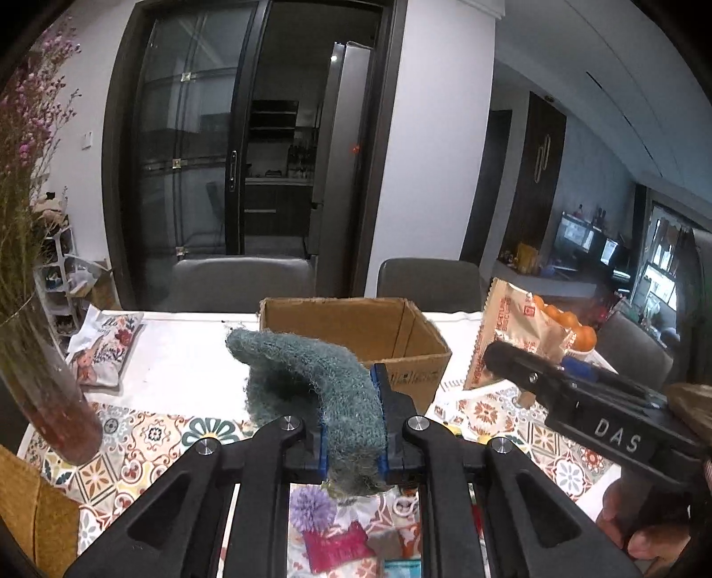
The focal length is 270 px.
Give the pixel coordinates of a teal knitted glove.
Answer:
(311, 378)

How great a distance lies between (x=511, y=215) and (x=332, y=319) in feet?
9.027

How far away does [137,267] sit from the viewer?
1.311 meters

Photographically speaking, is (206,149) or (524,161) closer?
(206,149)

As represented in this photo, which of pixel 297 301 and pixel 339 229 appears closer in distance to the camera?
pixel 297 301

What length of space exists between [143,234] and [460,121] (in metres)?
1.920

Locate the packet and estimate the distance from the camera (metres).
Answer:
[511, 338], 0.139 metres

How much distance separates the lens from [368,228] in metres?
1.418

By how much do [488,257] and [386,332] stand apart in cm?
280.4

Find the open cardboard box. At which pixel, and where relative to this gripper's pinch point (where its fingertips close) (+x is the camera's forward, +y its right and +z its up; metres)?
(356, 329), offset (0.308, 0.006, -0.009)

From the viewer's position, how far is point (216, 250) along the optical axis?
141.3cm

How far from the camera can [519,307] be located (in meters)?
0.139

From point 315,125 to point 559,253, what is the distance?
338.2 cm

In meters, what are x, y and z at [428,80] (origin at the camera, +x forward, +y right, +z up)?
(1.035, 0.392, 1.156)

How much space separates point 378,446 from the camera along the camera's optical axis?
0.073 metres

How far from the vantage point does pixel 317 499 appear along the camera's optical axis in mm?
230

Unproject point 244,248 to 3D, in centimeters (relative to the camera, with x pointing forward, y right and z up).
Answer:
(148.4, -63.2, 31.2)

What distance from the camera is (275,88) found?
241.6 cm

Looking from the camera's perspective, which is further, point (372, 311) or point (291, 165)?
point (291, 165)

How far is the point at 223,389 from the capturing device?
405mm
